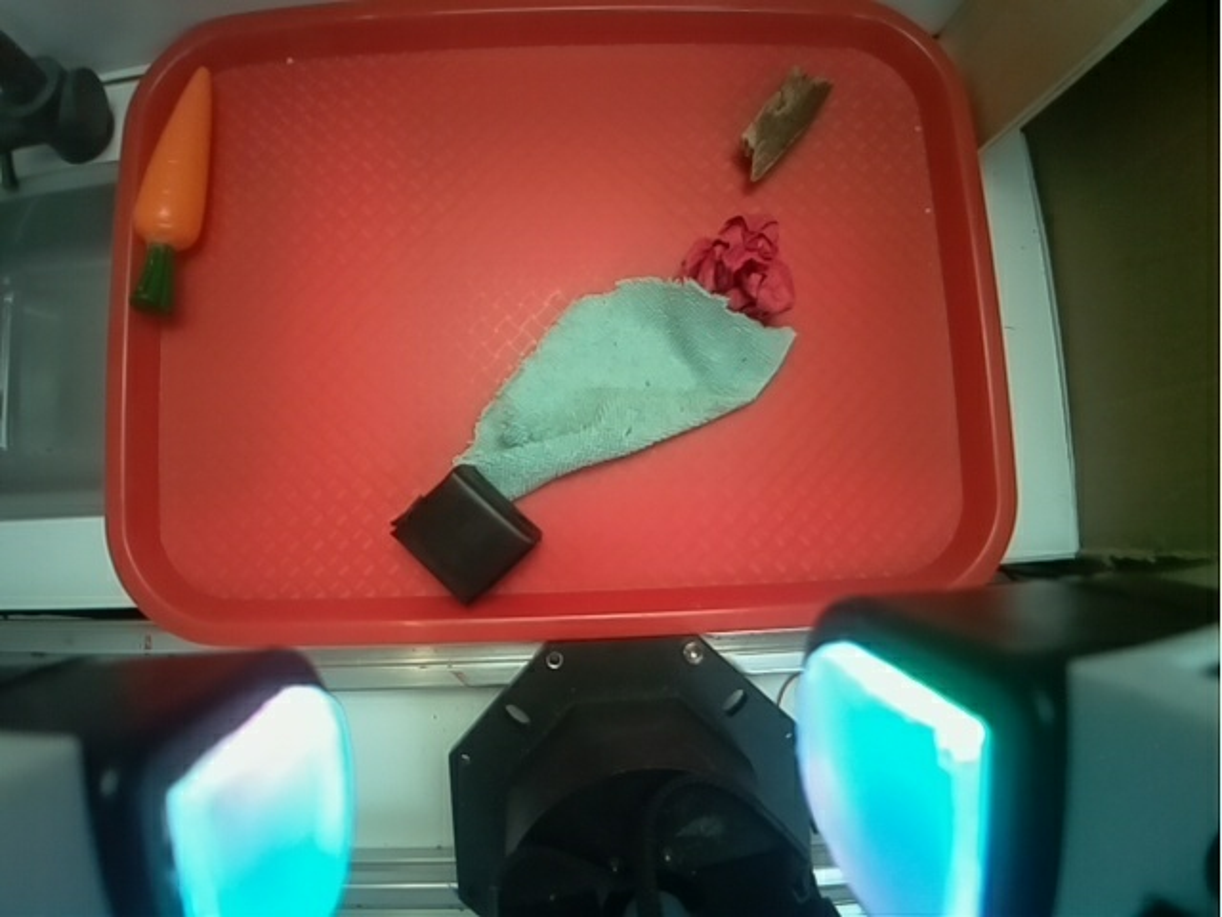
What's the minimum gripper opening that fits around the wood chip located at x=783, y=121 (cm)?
2.3

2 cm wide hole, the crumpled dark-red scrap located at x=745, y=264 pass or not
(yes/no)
no

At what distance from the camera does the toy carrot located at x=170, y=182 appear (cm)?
28.2

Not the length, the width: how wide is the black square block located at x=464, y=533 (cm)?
5.0

